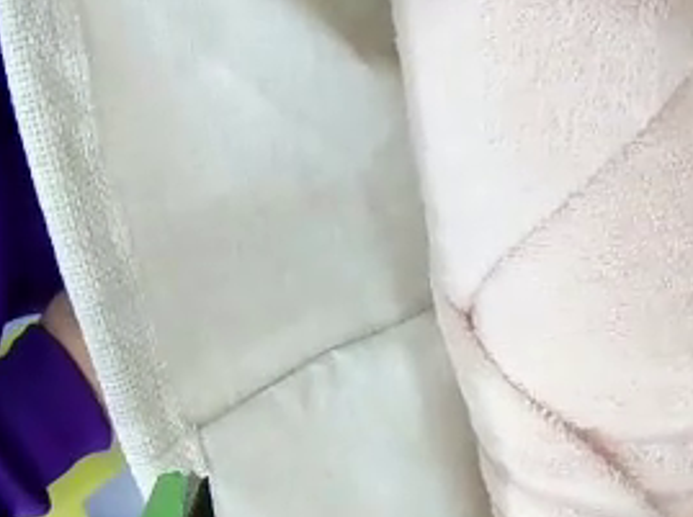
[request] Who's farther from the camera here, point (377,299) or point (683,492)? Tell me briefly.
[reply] Point (377,299), it's more distant.
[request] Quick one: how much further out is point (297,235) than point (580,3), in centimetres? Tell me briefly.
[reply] Point (297,235) is farther by 5.1 cm.
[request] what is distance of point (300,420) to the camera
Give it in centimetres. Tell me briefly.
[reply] Close to 22.9 cm.
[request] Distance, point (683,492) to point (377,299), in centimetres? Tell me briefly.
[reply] 9.1 cm or so.
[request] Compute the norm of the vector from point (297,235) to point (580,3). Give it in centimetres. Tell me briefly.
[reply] Roughly 8.7 cm in a straight line.
